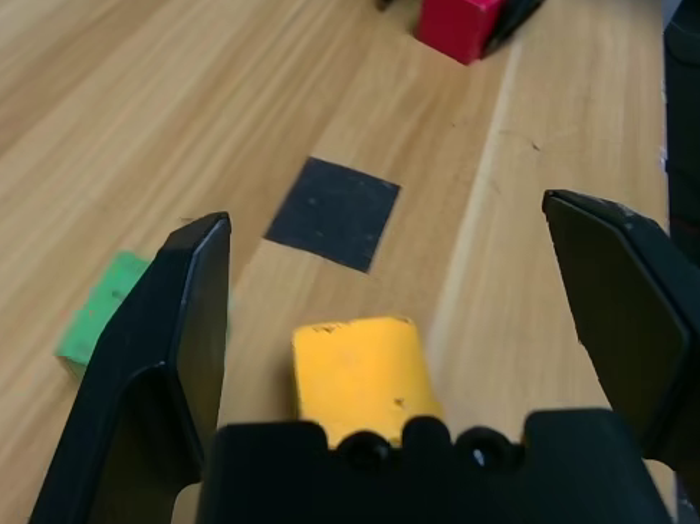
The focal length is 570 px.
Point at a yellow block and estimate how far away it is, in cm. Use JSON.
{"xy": [361, 375], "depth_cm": 17.2}
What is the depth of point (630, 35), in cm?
37.3
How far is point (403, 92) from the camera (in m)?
0.321
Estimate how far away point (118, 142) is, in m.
0.282
